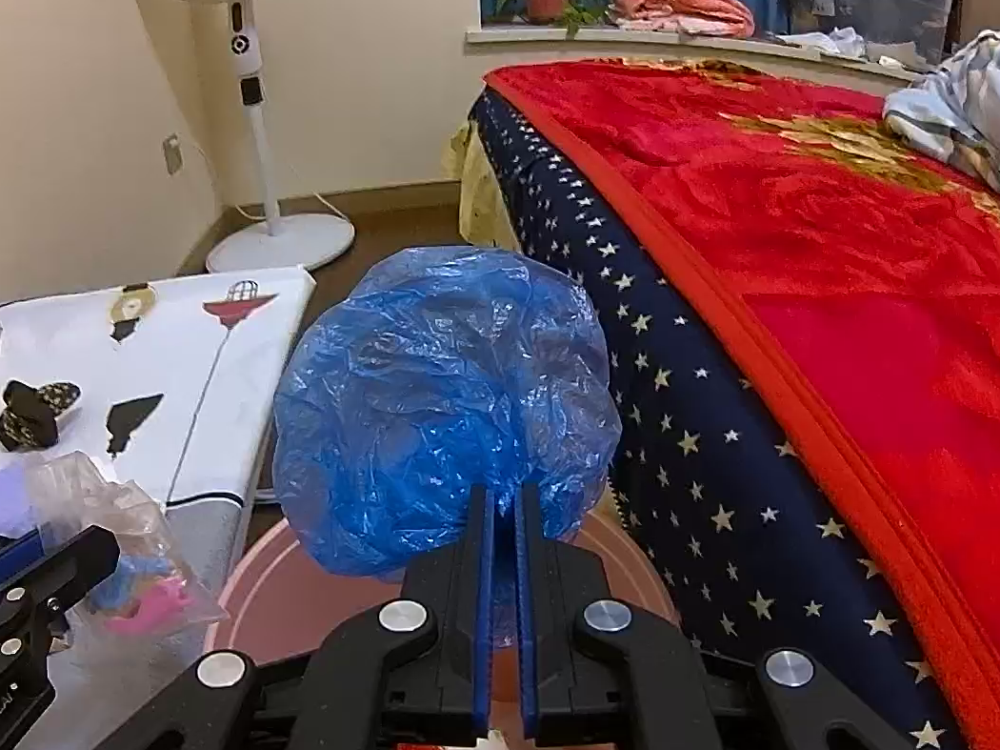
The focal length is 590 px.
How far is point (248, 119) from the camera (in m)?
1.23
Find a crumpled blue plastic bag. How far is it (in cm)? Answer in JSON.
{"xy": [445, 413], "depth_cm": 12.6}
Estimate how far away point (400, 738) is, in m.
0.07
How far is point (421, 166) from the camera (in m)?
1.60
